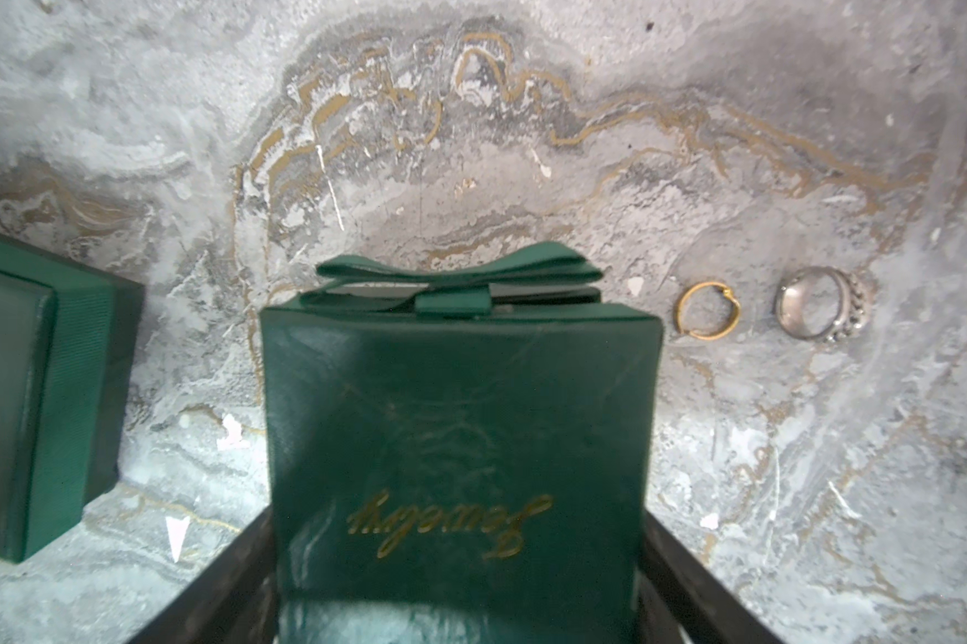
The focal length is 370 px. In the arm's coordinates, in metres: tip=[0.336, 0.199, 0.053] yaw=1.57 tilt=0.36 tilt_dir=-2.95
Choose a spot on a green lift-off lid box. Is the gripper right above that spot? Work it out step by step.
Green lift-off lid box: at (40, 315)
Spot straight below the gripper: (467, 438)
Offset right in the image ≈ -0.118 m
Offset up in the image ≈ 0.046 m
Image right, in the arm's axes = (cos(yaw), sin(yaw)) = (cos(1.57), sin(1.57)) = (0.001, 1.000)
Image up, in the arm's axes = (-sin(yaw), cos(yaw)) = (-1.000, 0.001)
Move = offset right * image right + offset up * image up = -0.118 * (0.001, 1.000) + 0.046 * (-1.000, 0.001) = (-0.046, -0.118) m
Goal = tip + move = (0.336, 0.199) + (-0.046, -0.118) = (0.290, 0.081) m
Length of the move = sqrt((-0.046)^2 + (-0.118)^2) = 0.127 m
Lined up (within 0.02 m)? 0.127 >= 0.02, so no
